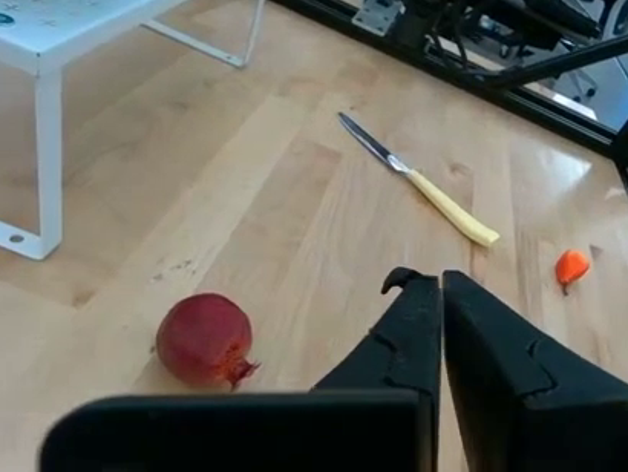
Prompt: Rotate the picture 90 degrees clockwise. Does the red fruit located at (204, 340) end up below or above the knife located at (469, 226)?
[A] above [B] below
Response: A

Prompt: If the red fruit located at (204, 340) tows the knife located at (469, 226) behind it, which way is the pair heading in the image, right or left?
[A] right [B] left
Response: B

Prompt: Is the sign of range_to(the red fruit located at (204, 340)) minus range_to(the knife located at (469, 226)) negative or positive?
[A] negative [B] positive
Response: A

